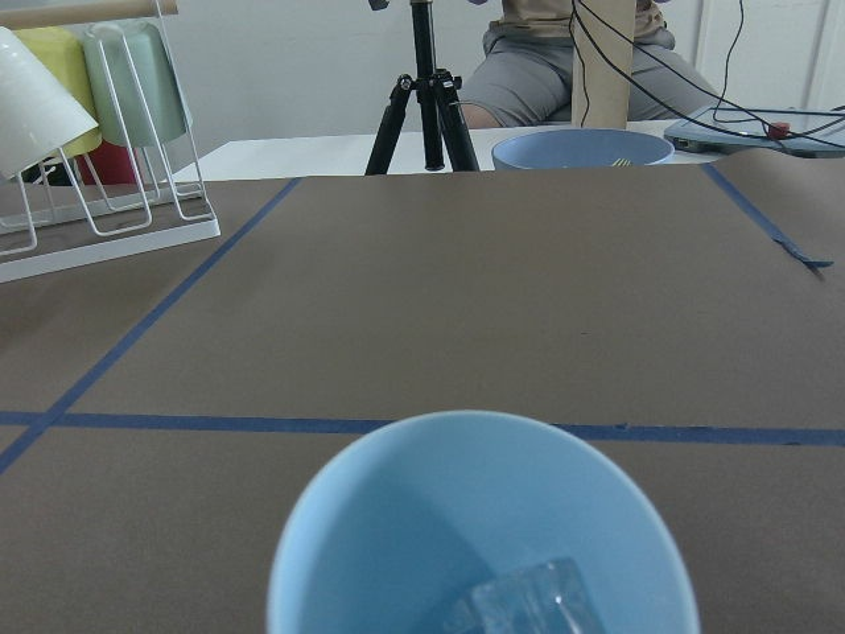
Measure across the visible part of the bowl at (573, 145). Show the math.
True size ≈ 19.6 cm
Opposite edges: (492, 151), (670, 144)
Size in pixels = √((670 − 492)² + (151 − 144)²) = 178 px
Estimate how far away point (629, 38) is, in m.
1.059
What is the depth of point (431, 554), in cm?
18.8
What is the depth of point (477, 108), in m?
1.278
